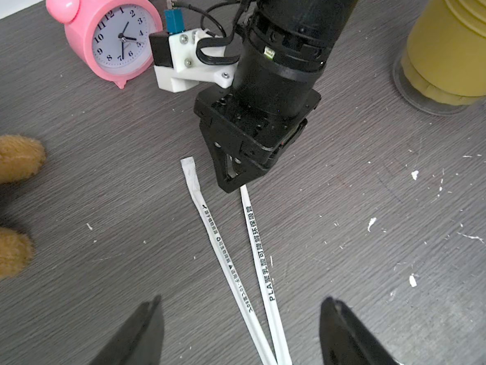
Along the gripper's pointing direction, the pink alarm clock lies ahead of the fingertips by 0.278 m.
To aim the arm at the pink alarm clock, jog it 0.141 m to the left and 0.081 m up.
